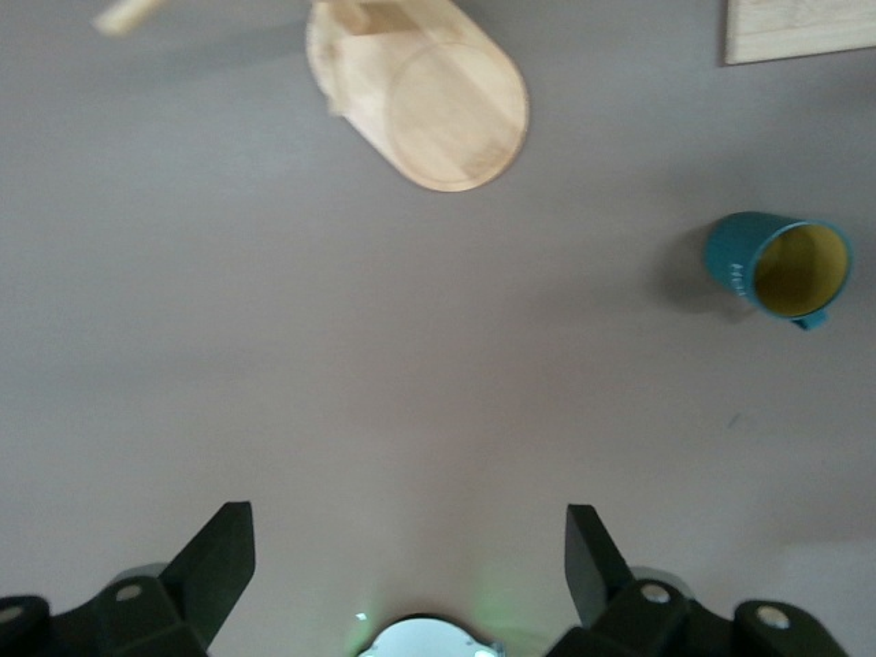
Would the jaws have to travel up or down in the wrist-cam image to be aimed directly at the cutting board seen at (415, 75)? Tell me briefly.
Go up to aim at the cutting board seen at (415, 75).
How far does the arm still need to advance before the fingertips are even with the cutting board seen at (415, 75)? Tell me briefly.
Still 0.336 m.
